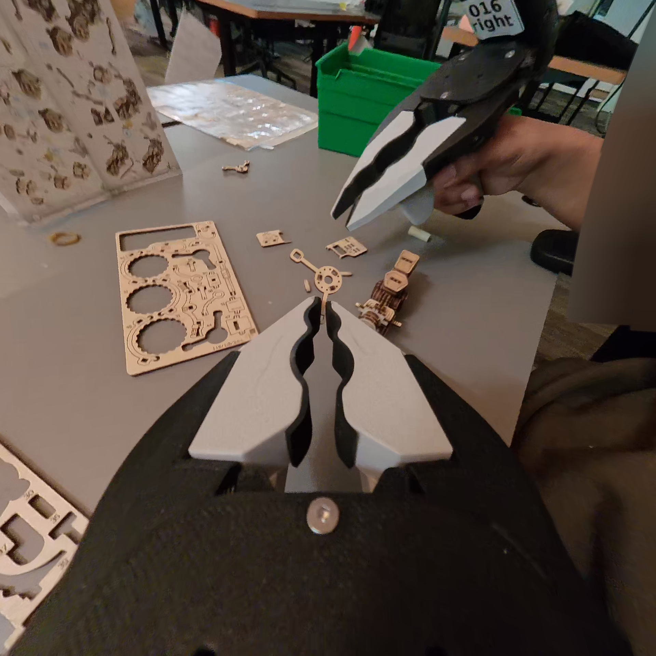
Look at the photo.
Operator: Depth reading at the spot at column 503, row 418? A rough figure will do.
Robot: Roughly 20 centimeters from the viewpoint.
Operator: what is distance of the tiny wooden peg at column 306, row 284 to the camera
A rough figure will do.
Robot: It's 26 centimeters away.
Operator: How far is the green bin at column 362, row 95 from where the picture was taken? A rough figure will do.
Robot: It's roughly 38 centimeters from the lens.
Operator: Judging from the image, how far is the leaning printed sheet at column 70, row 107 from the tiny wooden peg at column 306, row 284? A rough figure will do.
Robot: Estimated: 28 centimeters.
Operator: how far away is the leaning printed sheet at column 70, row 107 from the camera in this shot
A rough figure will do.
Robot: I'd say 26 centimeters.
